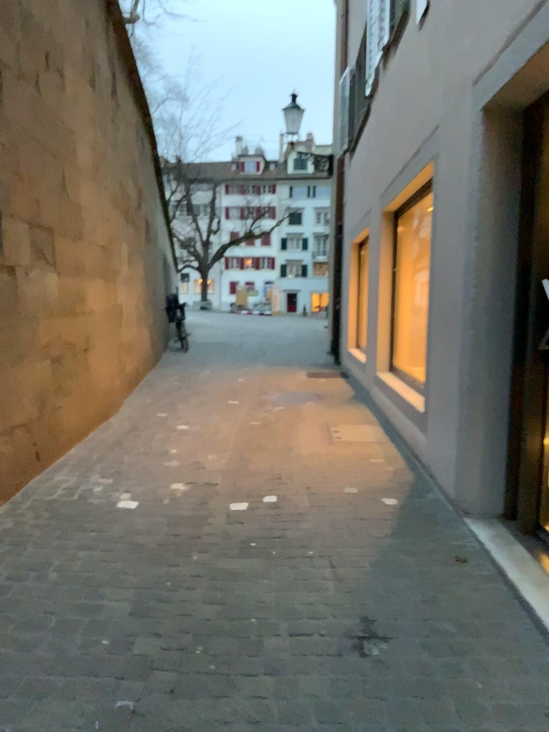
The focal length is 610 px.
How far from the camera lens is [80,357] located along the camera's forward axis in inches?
189

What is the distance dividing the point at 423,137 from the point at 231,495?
8.48 feet

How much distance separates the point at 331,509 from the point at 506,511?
91 cm

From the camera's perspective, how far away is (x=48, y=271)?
4.16 metres

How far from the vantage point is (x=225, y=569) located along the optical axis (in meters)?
2.70

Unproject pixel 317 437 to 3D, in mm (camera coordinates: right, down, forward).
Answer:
(357, 644, 4949)

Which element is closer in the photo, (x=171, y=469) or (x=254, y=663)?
(x=254, y=663)

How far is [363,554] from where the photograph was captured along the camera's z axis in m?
2.81

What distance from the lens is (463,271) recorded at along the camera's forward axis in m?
3.20

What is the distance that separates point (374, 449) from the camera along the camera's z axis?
4.59m

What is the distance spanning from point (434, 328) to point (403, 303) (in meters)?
0.98

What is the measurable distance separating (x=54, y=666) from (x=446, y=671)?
127 centimetres

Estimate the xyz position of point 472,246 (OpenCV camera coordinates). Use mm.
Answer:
(1029, -581, 3166)

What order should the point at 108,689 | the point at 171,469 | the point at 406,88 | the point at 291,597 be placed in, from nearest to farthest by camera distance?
the point at 108,689 < the point at 291,597 < the point at 171,469 < the point at 406,88

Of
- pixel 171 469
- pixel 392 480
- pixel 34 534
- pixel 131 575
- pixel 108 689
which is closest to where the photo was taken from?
pixel 108 689

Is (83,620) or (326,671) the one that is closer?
(326,671)

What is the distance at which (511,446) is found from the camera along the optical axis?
304 centimetres

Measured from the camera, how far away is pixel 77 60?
494 cm

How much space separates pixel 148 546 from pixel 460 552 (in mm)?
1462

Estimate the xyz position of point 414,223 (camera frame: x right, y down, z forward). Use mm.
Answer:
(951, -909, 4113)

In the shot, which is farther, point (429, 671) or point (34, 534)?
point (34, 534)

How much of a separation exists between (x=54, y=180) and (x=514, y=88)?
307 cm

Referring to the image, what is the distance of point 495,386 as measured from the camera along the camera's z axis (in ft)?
10.3
